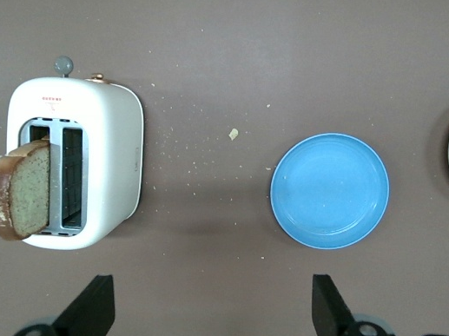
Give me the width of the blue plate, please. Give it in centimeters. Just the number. 19.9
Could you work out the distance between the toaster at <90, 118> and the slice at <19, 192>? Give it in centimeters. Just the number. 11.4
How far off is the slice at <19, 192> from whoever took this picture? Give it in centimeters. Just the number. 36.8
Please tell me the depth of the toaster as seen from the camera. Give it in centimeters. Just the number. 41.2
